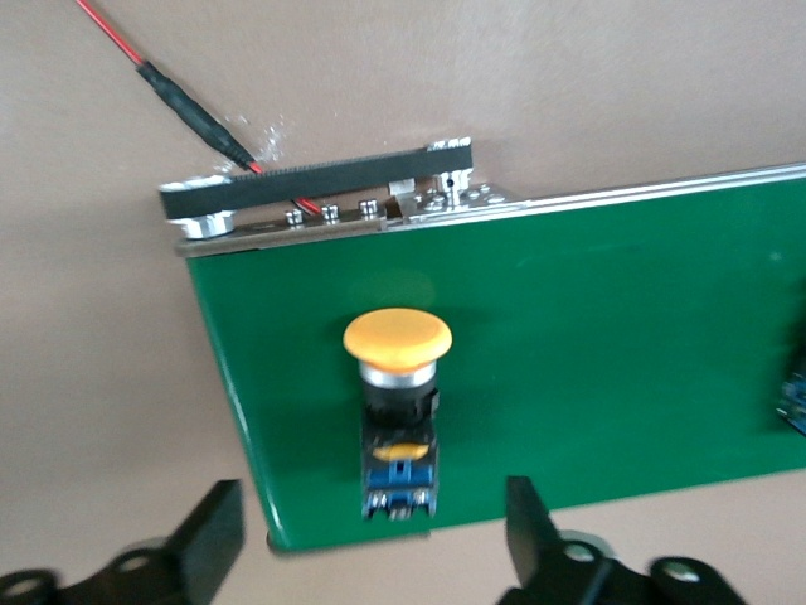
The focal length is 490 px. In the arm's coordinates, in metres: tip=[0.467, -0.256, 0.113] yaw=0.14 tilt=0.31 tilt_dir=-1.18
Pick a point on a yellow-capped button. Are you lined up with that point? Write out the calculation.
Yellow-capped button: pixel (398, 403)
Spot straight below the gripper: (374, 442)
Error right in the picture ≈ 0.010 m
Error up in the picture ≈ 0.016 m
Picture right, in the arm's axes = (cos(yaw), sin(yaw)) = (cos(0.14), sin(0.14)) = (0.990, 0.140)
Picture up, in the arm's axes = (-sin(yaw), cos(yaw)) = (-0.140, 0.990)
Move = error right · picture right + error up · picture up = 0.010 · (0.990, 0.140) + 0.016 · (-0.140, 0.990) = (0.008, 0.017) m
Target = tip + move = (0.467, -0.256) + (0.008, 0.017) = (0.475, -0.239) m
Distance to move = √(0.008² + 0.017²) = 0.019 m
Lined up (within 0.02 m)? 0.019 < 0.02, so yes
